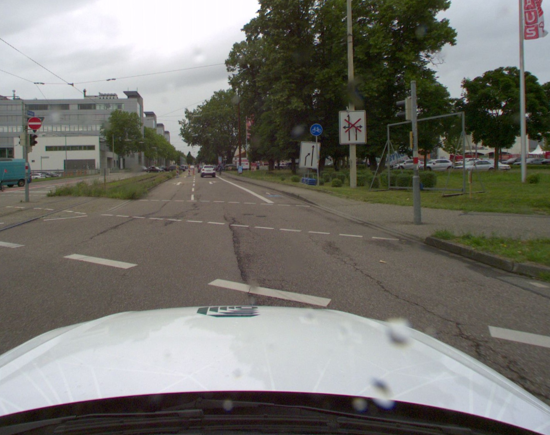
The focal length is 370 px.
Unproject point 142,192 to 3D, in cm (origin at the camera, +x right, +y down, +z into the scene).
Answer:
(-675, -122, 1807)

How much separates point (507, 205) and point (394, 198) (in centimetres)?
316

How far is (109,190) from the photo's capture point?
18.4 meters

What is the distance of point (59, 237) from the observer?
7.28 metres

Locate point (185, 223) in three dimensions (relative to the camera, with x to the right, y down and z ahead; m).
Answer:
(-2.26, 0.15, 9.12)

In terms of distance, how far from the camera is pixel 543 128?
2984 cm

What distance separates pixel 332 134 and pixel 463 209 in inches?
1245

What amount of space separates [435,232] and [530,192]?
7.85 m

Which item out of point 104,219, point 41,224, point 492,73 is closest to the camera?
point 41,224

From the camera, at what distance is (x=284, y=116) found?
37088 mm

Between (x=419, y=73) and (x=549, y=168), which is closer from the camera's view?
(x=419, y=73)

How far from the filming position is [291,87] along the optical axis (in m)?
37.4

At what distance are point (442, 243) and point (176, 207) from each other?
8273 mm

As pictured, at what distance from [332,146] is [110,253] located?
1376 inches

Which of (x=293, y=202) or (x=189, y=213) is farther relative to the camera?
(x=293, y=202)

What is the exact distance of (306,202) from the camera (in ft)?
46.2

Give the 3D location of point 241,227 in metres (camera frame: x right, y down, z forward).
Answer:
(-0.84, 0.21, 8.75)

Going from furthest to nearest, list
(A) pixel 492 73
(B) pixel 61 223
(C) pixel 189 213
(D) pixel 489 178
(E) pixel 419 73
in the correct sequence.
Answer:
1. (E) pixel 419 73
2. (A) pixel 492 73
3. (D) pixel 489 178
4. (C) pixel 189 213
5. (B) pixel 61 223

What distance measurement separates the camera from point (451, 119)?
3500cm

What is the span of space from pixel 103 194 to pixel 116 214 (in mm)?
8086

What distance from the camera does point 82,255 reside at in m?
5.86

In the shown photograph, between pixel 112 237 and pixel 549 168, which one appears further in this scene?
pixel 549 168

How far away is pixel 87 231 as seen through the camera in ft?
26.3
